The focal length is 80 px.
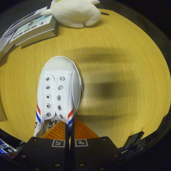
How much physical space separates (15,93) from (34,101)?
0.339 feet

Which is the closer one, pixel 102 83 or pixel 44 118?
pixel 44 118

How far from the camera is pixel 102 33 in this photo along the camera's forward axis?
190 millimetres

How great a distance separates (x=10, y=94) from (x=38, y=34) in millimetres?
264

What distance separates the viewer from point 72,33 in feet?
0.634

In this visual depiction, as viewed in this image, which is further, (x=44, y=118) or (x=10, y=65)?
(x=10, y=65)

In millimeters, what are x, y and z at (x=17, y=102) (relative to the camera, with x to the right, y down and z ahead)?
(-227, 66, 185)

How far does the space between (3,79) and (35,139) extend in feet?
1.159

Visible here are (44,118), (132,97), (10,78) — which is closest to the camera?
(44,118)

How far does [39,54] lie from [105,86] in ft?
0.702

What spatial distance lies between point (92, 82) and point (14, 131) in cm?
42.4

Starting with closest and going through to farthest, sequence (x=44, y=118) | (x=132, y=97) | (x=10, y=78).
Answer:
(x=44, y=118), (x=132, y=97), (x=10, y=78)

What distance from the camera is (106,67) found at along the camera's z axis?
0.590 ft

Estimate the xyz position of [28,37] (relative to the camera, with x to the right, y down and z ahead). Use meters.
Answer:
(-0.165, -0.181, 0.151)

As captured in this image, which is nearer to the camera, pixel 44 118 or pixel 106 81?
pixel 44 118

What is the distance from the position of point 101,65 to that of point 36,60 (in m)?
0.185

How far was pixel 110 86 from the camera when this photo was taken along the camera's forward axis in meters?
0.176

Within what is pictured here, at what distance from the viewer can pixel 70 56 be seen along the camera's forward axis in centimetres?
18.6

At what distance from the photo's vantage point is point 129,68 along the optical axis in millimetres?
177

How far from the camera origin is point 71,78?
0.409 feet

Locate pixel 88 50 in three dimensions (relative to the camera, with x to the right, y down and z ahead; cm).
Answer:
(1.0, -10.3, 18.5)

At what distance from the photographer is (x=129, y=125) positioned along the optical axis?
163 millimetres

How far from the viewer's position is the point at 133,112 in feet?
0.548
